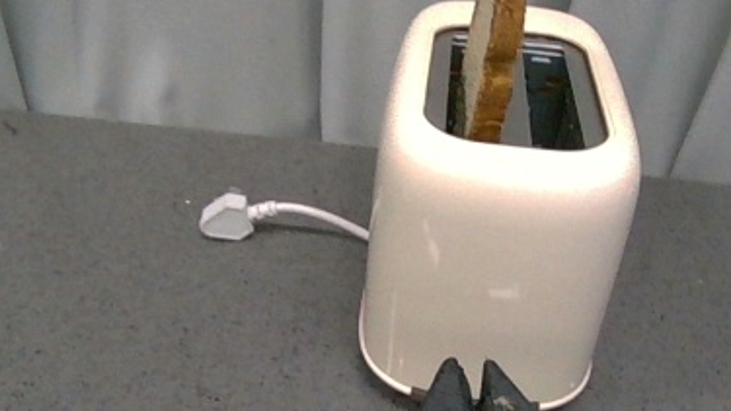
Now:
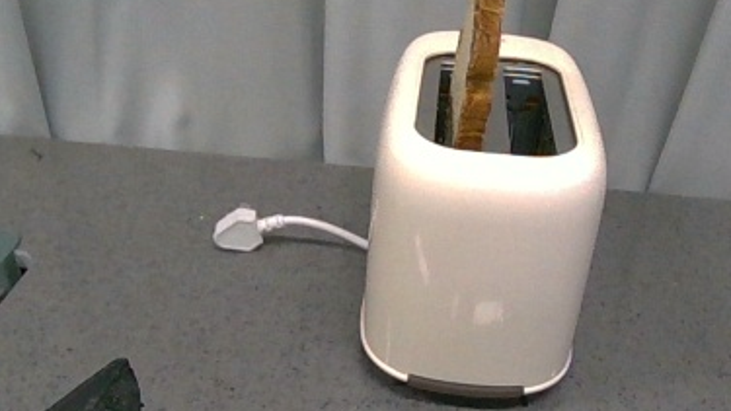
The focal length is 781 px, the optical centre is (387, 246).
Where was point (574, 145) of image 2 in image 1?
[604, 137]
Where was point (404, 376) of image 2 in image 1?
[407, 389]
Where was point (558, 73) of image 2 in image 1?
[584, 51]
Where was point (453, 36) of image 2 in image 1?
[467, 6]
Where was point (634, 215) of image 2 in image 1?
[655, 203]
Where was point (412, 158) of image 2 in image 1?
[421, 150]
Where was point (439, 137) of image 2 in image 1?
[450, 123]
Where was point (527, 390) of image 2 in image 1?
[543, 406]
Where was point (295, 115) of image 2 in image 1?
[290, 90]
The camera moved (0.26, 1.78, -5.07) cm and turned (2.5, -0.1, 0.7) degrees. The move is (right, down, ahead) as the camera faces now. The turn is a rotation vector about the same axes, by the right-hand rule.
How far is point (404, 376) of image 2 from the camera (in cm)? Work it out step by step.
Match in image 1: (407, 389)
Lens distortion: small
Without the rotation = (407, 389) rotated by (-2.5, 0.1, -0.7) degrees = (411, 424)
Parallax in y = 424 − 376 = 48 px
Pixels from centre = 424 − 246 = 178 px
Depth = (focal length × move down − pixels from centre × move ahead) / parallax = (781 × 1.78 − 178 × (-5.07)) / 48 = (1390.18 − (-902.46)) / 48 = 2292.64 / 48 = 47.8 cm
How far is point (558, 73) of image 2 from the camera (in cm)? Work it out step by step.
Match in image 1: (584, 51)
Lens distortion: small
Without the rotation = (584, 51) rotated by (-2.5, 0.1, -0.7) degrees = (581, 84)
Parallax in x = 581 − 558 = 23 px
Pixels from centre = 581 − 387 = 194 px
Depth = (focal length × move right − pixels from centre × move ahead) / parallax = (781 × 0.26 − 194 × (-5.07)) / 23 = (203.06 − (-983.58)) / 23 = 1186.64 / 23 = 51.6 cm
